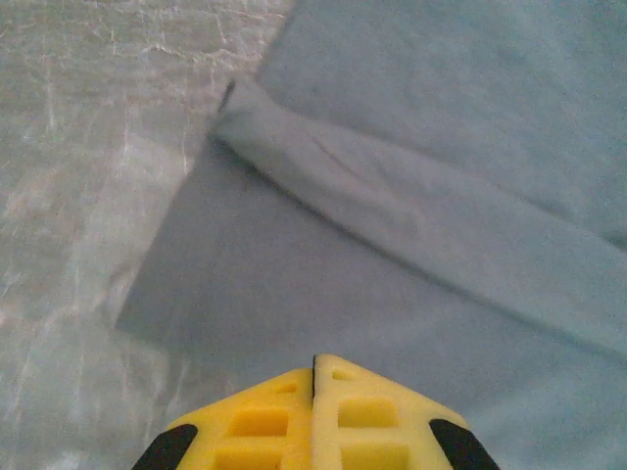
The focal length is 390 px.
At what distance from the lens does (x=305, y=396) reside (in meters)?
0.072

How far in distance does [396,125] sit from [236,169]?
0.074m

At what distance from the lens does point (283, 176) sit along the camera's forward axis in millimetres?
162

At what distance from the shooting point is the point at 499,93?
7.30 inches

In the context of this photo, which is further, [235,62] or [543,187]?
[543,187]

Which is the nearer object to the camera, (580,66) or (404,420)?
(404,420)

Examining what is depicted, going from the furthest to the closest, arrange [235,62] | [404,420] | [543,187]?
[543,187], [235,62], [404,420]

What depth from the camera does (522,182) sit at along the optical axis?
0.183m

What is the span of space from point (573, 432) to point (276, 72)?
0.683 ft

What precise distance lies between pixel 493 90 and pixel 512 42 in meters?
0.029

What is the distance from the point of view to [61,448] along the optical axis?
137 millimetres

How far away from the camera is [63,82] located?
149 mm

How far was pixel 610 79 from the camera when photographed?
19.9cm

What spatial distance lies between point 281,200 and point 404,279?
0.206ft

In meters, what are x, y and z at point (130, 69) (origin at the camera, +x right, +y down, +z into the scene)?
(-0.072, -0.067, 0.154)

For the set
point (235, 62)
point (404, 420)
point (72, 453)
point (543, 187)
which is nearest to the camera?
point (404, 420)

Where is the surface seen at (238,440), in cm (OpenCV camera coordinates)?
(-1.1, 3.2, 6.0)

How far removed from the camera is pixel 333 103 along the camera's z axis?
169 mm

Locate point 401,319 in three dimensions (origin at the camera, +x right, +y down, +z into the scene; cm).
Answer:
(4.0, 3.6, 16.5)

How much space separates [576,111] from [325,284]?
0.157 meters

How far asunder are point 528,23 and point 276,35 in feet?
0.424

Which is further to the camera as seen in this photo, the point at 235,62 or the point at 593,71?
the point at 593,71

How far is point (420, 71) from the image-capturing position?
179 millimetres
